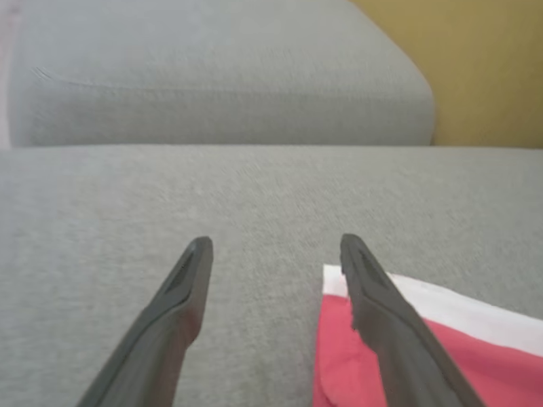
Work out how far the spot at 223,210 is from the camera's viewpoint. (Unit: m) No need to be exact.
Close to 0.19 m.
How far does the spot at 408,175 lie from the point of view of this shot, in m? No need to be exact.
About 0.26 m.
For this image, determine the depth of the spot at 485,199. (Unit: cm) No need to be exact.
Close to 26 cm.
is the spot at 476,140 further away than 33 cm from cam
Yes
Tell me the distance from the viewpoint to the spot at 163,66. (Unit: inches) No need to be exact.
The camera is 13 in from the spot at 163,66.
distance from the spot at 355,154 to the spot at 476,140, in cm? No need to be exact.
36 cm or so.
